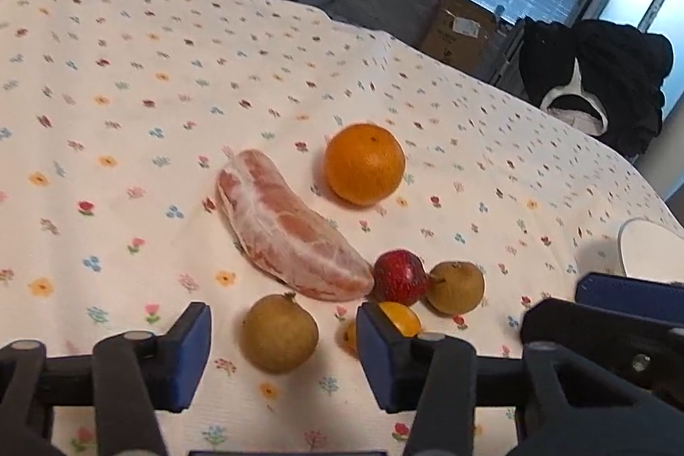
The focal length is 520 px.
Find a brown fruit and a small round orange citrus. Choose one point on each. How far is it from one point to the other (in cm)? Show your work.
Brown fruit: at (277, 330), depth ≈ 16.8 cm
Small round orange citrus: at (366, 162), depth ≈ 24.9 cm
Offset across the image ≈ 7.4 cm
Depth offset = 24.9 − 16.8 = 8.1 cm
Straight-line distance = √(offset across the image² + depth offset²) = √(7.4² + 8.1²) = 11.0 cm
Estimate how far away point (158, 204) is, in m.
0.216
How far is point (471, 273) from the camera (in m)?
0.222
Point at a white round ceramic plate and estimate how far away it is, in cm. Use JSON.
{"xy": [656, 255], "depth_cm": 31.4}
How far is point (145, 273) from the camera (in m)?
0.187
